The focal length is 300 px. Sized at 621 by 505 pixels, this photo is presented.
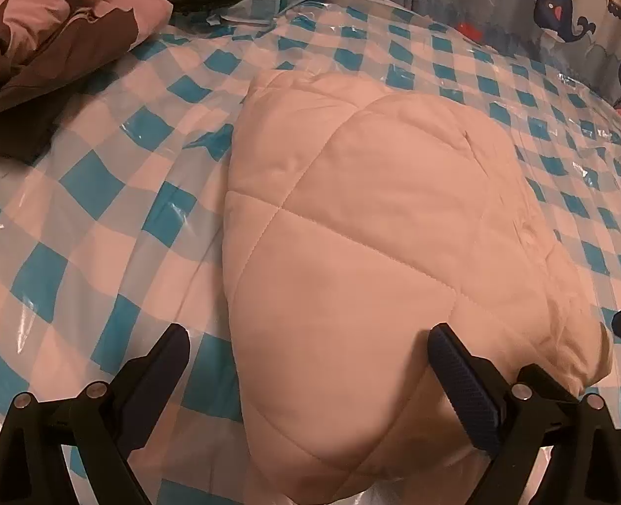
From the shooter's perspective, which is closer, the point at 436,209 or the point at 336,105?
the point at 436,209

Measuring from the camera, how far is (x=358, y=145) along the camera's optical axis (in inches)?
6.44

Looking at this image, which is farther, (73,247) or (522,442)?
(73,247)

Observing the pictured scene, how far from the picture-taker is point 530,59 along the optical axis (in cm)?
64.7

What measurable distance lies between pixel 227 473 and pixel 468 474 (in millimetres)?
167

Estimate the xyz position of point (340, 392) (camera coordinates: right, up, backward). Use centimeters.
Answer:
(1.2, -5.6, -11.3)

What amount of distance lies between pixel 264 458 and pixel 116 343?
141mm

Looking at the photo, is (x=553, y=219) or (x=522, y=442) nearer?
(x=522, y=442)

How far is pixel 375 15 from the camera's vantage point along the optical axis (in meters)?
0.579

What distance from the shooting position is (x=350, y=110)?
0.609 feet

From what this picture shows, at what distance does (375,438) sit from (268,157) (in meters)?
0.162

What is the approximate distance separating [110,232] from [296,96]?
7.90 inches

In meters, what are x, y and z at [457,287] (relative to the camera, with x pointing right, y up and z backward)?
(0.070, -0.017, -0.132)

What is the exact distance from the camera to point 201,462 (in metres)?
0.155

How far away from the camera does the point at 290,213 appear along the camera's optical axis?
158 millimetres

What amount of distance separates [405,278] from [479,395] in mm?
68

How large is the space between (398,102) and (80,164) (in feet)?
0.967

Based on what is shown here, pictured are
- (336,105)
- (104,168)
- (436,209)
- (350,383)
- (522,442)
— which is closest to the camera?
(522,442)

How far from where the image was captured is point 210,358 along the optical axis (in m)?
0.199

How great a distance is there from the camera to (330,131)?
174 millimetres

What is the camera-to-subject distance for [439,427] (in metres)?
0.103

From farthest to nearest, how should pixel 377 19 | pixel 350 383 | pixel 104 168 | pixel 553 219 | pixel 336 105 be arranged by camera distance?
pixel 377 19, pixel 553 219, pixel 104 168, pixel 336 105, pixel 350 383

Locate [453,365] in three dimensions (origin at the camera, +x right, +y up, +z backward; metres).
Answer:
(0.049, -0.039, -0.091)
